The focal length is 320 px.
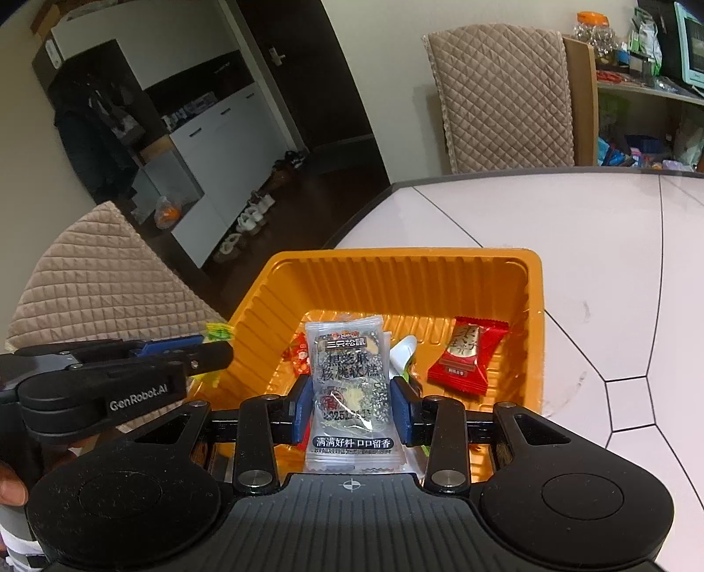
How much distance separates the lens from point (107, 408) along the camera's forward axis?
102mm

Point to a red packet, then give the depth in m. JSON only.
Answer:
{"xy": [469, 354], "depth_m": 0.240}

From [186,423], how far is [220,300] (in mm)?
1874

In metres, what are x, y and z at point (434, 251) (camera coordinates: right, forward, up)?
(0.073, 0.276, 0.045)

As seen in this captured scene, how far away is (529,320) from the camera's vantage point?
7.91 inches

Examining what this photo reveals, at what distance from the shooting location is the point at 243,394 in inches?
11.84

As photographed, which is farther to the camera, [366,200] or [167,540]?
[366,200]

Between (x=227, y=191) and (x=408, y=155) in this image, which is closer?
(x=408, y=155)

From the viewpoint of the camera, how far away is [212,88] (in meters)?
2.041

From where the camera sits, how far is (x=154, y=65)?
139.9cm

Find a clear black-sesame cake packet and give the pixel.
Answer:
[350,387]

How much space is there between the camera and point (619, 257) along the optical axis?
0.275 m

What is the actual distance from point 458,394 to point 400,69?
120.0cm

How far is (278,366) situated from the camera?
0.338 m

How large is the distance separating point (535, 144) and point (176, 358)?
1110 mm

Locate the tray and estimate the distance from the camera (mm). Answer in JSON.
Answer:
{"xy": [396, 273], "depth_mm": 301}

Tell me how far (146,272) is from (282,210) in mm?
1676

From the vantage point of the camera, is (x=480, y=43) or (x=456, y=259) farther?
(x=480, y=43)

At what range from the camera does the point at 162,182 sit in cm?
184.9

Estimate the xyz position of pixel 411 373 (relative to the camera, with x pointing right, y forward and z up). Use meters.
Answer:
(0.049, 0.262, -0.056)
